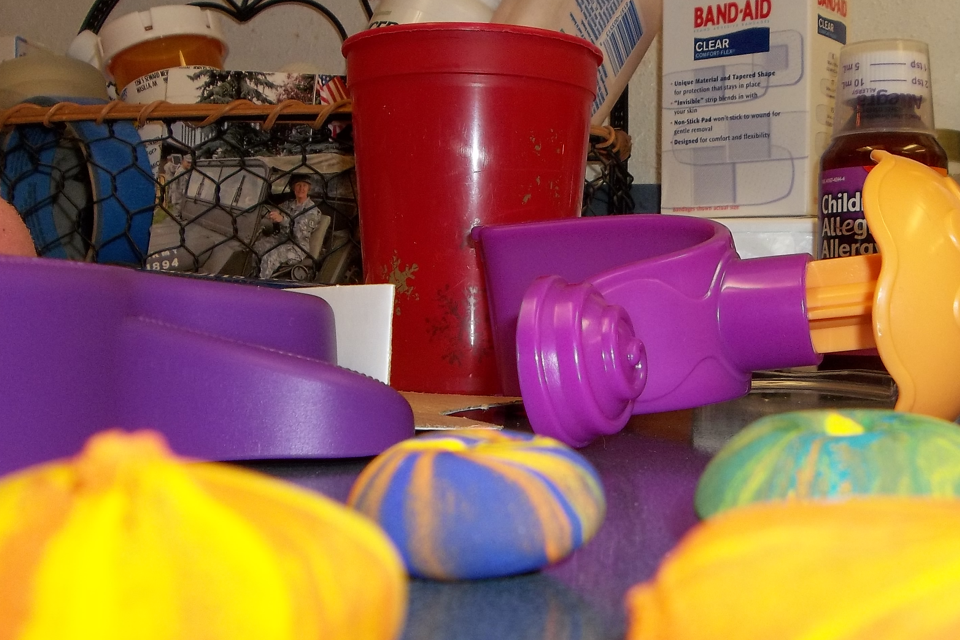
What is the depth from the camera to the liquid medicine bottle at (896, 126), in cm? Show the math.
Edge pixels: (880, 39), (873, 253)
Actual span parallel to the image plane ≈ 8.4 cm
Apparent span = √((880 − 873)² + (253 − 39)²) = 214 px
Focal length ≈ 1210 px
Distance = focal length × actual span ÷ apparent span = 1210 × 8.4 ÷ 214 = 47.5 cm
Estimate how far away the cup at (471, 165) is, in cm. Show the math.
Edge pixels: (471, 22), (471, 394)
Actual span parallel to the image plane ≈ 12.4 cm
Apparent span = 394 − 22 = 372 px
Distance = focal length × actual span ÷ apparent span = 1210 × 12.4 ÷ 372 = 40.3 cm
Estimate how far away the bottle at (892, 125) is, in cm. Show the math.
Edge pixels: (879, 39), (874, 253)
Actual span parallel to the image plane ≈ 8.5 cm
Apparent span = √((879 − 874)² + (253 − 39)²) = 214 px
Distance = focal length × actual span ÷ apparent span = 1210 × 8.5 ÷ 214 = 48.1 cm
